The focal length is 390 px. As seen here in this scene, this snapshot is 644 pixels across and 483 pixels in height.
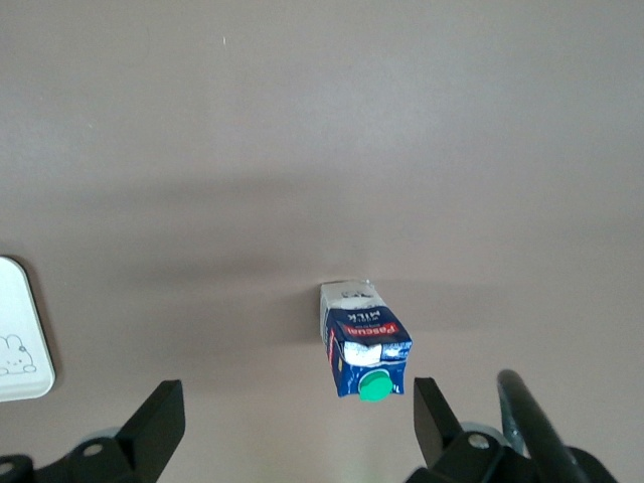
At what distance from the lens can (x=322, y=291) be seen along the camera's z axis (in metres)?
0.533

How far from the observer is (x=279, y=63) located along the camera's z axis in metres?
0.486

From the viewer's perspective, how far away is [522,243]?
0.556m

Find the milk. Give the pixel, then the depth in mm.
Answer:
(362,347), 365 mm

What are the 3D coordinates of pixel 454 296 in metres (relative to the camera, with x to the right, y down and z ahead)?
(0.191, 0.078, 0.573)

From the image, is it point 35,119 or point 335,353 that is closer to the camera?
point 335,353

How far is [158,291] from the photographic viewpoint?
554 millimetres

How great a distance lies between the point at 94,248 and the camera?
53.4 centimetres

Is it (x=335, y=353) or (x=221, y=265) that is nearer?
(x=335, y=353)

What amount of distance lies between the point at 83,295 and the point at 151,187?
19.0 cm

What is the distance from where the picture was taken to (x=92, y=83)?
0.483m

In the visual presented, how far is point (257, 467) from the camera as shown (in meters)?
0.637

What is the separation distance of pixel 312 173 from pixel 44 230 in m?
0.373

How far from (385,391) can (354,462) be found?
1.153 ft

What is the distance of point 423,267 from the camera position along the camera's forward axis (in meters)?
0.560

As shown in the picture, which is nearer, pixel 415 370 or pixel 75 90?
pixel 75 90

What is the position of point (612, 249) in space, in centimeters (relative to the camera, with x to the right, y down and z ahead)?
(42.1, 0.9, 56.4)

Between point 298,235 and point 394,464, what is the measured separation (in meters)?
0.423
